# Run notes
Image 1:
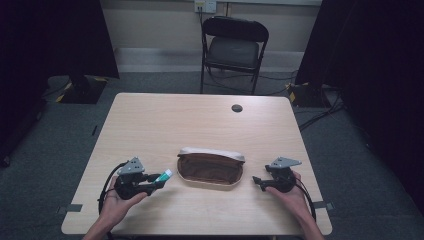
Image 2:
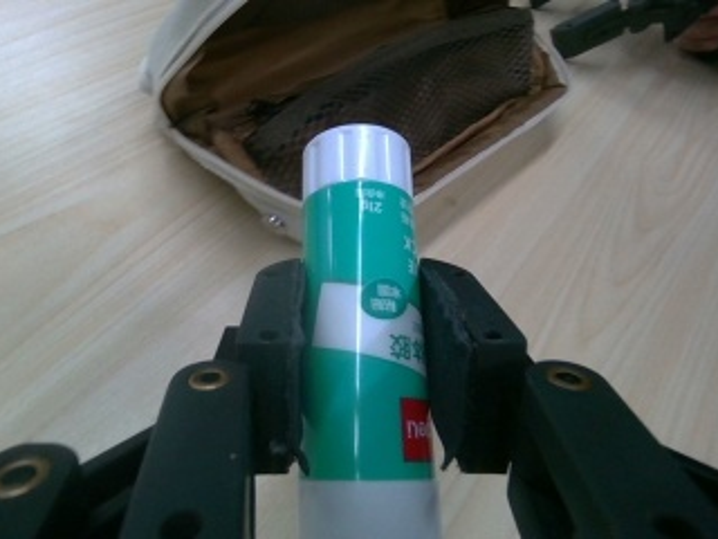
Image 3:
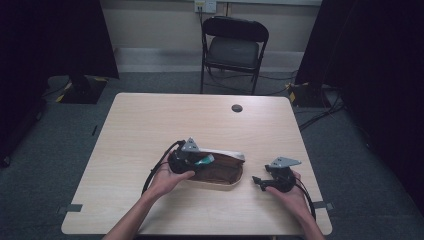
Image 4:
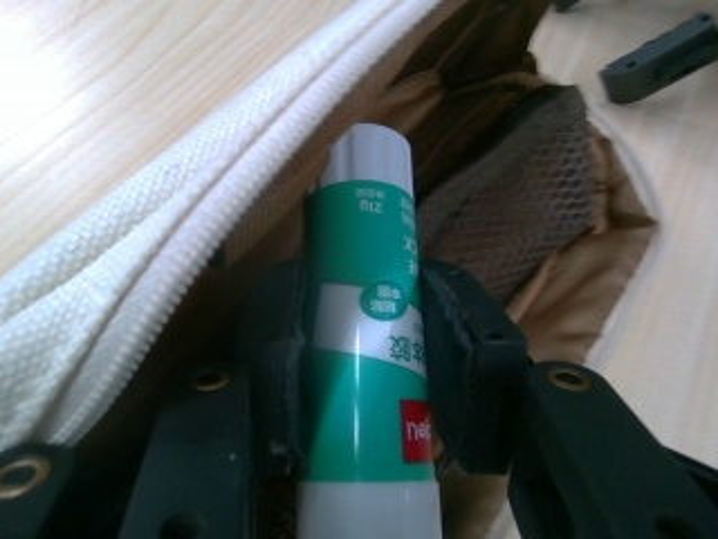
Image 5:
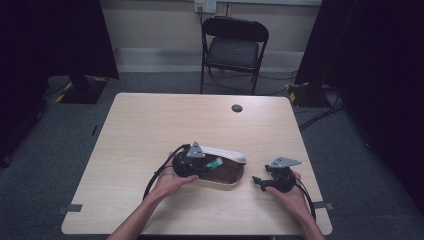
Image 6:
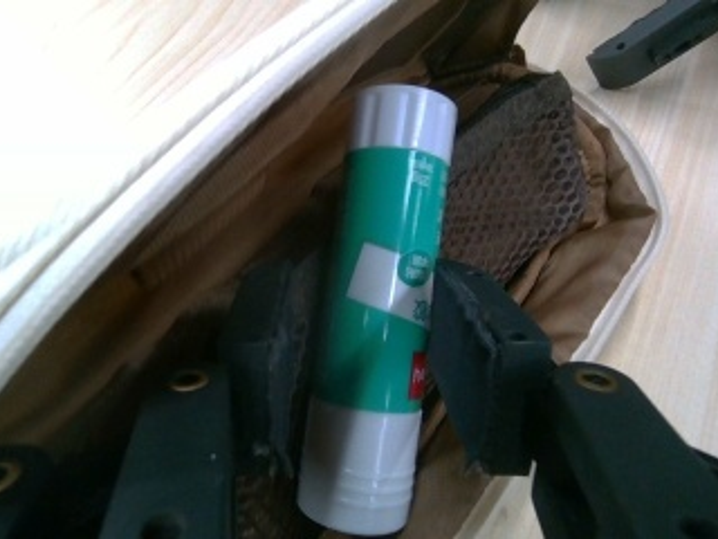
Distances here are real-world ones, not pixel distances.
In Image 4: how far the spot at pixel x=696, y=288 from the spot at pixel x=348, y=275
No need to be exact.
Approx. 158 millimeters.
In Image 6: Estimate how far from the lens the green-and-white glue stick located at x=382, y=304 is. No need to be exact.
Approx. 98 millimeters.
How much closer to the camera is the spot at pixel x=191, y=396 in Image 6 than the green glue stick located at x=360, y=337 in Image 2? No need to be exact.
24 millimeters.
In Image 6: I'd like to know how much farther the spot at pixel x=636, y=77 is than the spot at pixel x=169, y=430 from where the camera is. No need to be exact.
Approx. 147 millimeters.
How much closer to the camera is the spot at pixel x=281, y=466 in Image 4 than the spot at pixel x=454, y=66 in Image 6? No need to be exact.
108 millimeters.
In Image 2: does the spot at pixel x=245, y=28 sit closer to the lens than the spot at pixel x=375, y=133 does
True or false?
False.
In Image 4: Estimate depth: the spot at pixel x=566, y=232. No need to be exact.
Approx. 172 millimeters.
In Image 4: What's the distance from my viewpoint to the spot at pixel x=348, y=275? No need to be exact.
Approx. 93 millimeters.
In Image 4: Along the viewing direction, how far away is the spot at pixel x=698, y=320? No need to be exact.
Approx. 183 millimeters.
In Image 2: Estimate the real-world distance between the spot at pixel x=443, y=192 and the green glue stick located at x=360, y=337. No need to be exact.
Approx. 163 millimeters.
